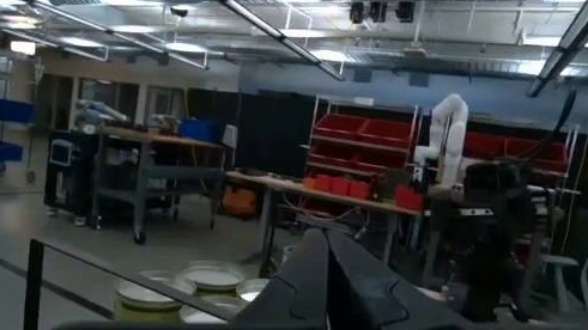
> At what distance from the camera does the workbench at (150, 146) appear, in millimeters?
About 3760 mm from the camera.
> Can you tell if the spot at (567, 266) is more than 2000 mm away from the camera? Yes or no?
Yes
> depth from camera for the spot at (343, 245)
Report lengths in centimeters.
Its depth is about 9.3 cm.
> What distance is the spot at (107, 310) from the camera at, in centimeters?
Looks like 221.6 cm.
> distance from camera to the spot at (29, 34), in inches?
Maybe 188.9 in.
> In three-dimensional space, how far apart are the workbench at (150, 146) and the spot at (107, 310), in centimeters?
Looks like 187.7 cm.
